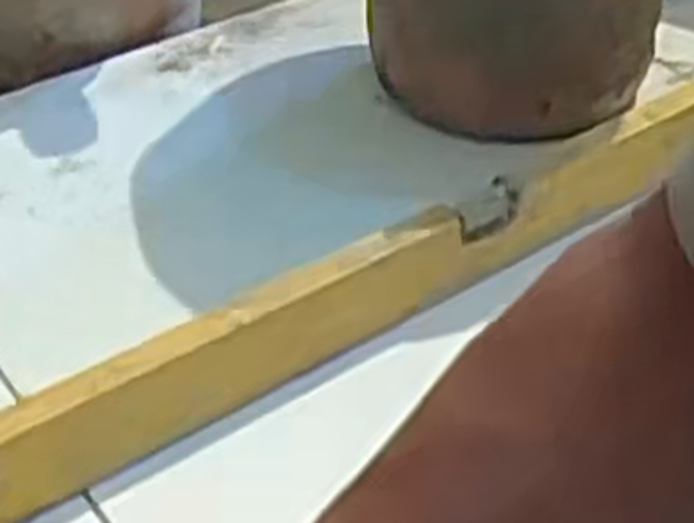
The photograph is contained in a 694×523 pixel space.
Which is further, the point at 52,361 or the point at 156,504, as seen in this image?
the point at 52,361

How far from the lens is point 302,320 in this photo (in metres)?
0.670

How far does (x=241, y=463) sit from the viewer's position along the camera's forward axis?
0.663m

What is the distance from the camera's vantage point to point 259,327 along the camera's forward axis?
0.655 meters

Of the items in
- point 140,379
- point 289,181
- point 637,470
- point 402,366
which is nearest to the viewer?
point 637,470

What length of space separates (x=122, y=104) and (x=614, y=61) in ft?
1.144

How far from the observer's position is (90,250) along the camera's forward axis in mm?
799

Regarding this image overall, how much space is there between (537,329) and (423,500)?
0.180 ft

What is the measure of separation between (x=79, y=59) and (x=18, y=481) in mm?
470

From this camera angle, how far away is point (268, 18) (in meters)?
1.027

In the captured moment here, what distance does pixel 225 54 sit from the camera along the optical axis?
3.194 ft

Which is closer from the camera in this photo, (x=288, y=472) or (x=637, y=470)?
(x=637, y=470)

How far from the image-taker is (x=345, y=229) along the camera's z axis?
2.709ft

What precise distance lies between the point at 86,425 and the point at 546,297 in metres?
0.322

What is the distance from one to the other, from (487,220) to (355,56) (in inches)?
10.51

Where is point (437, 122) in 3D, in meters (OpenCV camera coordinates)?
(0.060, -0.092, 0.853)

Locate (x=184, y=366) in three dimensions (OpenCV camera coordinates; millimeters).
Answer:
(-77, 50, 639)

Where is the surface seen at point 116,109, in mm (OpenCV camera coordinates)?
(-161, -107, 924)

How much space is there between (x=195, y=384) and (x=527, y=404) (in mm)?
321

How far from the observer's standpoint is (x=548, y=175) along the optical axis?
0.734 meters

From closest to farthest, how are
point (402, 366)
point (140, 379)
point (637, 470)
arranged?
point (637, 470)
point (140, 379)
point (402, 366)

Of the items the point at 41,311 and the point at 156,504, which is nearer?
the point at 156,504

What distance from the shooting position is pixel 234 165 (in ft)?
2.823
